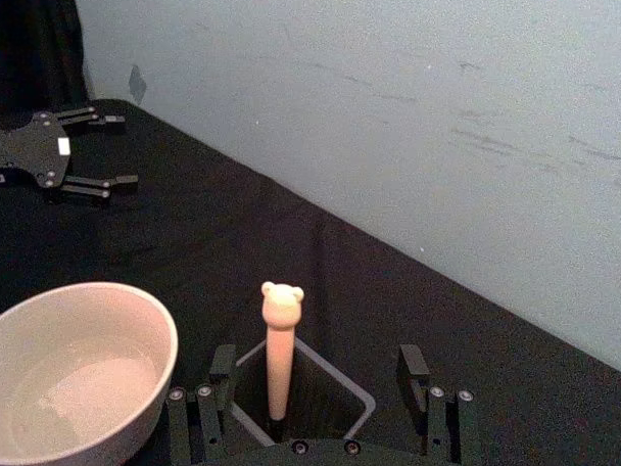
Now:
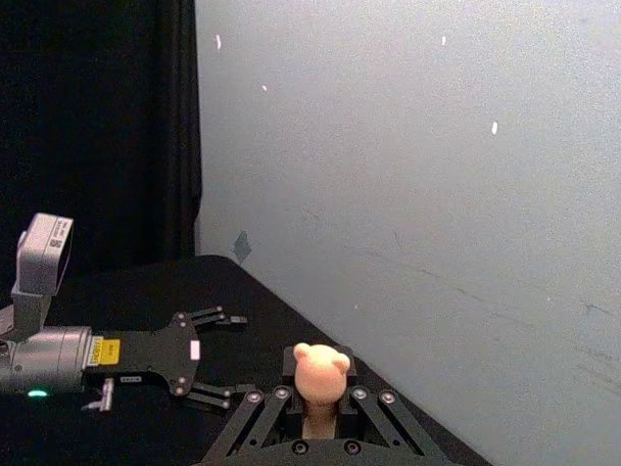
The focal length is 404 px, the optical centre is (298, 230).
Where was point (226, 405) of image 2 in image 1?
[105, 194]
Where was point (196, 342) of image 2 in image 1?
[65, 140]
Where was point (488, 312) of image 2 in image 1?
[377, 95]
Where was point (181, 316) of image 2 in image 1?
[43, 115]
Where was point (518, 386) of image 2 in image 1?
[404, 164]
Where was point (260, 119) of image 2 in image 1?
out of view
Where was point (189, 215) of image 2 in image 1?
[71, 57]
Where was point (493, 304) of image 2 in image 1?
[381, 85]
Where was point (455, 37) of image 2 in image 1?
out of view
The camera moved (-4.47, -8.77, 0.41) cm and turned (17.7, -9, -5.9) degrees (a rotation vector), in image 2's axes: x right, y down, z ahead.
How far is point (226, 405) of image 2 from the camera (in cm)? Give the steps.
Match in image 1: (105, 194)
Lens distortion: small
Without the rotation = (105, 194) rotated by (-17.7, 9, 5.9) degrees = (174, 303)
Shift in y = 303 - 405 = -102 px
Pixels from centre = 303 - 230 = 73 px
Depth = (focal length × move down - pixels from centre × move ahead) / shift = (404 × (-8.77) - 73 × 0.41) / (-102) = (-3543.08 - 29.93) / (-102) = -3573.01 / (-102) = 35.0 cm
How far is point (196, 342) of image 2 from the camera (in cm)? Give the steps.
Match in image 1: (65, 140)
Lens distortion: small
Without the rotation = (65, 140) rotated by (-17.7, 9, 5.9) degrees = (151, 250)
Shift in y = 250 - 342 = -92 px
Pixels from centre = 250 - 230 = 20 px
Depth = (focal length × move down - pixels from centre × move ahead) / shift = (404 × (-8.77) - 20 × 0.41) / (-92) = (-3543.08 - 8.2) / (-92) = -3551.28 / (-92) = 38.6 cm
